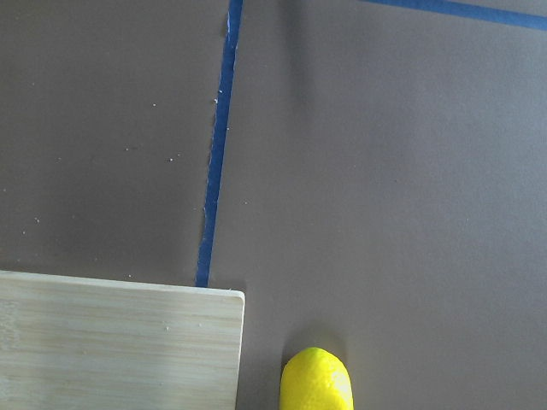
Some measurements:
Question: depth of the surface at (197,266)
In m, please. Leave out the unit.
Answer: 0.311

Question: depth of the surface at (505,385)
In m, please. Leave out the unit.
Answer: 0.329

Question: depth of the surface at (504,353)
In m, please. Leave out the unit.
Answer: 0.328

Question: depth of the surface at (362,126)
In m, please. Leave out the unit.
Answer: 0.311

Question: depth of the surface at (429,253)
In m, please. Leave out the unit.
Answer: 0.320

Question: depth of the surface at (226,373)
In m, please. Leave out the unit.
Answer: 0.306

